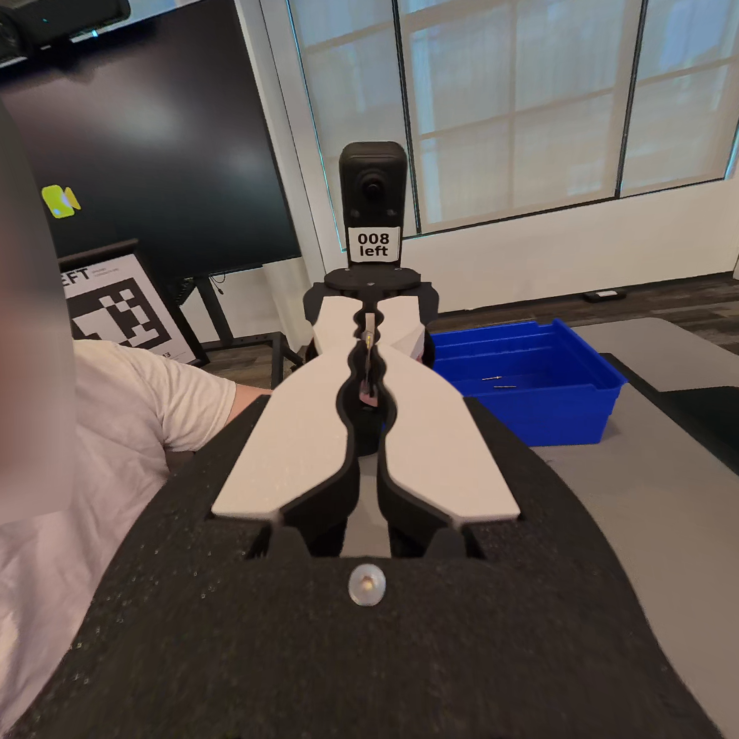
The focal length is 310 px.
Need the closer of the spot at (605,290) and the spot at (489,30) to the camera. Answer in a sentence.
Answer: The closer one is the spot at (489,30).
Which is nearer to us in this shot, the spot at (504,223) or the spot at (399,367)? Tell me briefly.
Answer: the spot at (399,367)
Tell me the distance from the viewpoint to the spot at (506,95). Answer in a sentence.
Answer: I'd estimate 7.4 ft.
How far is the spot at (444,22) from where the picture was taken? Tell me briefly.
Answer: Close to 6.9 ft.
distance the spot at (506,95) and the spot at (399,367)
Answer in a sentence.
Answer: I get 10.1 ft.
I want to know how far the spot at (528,84) is from the camera. Tell me briefly.
Answer: Approximately 7.3 ft.
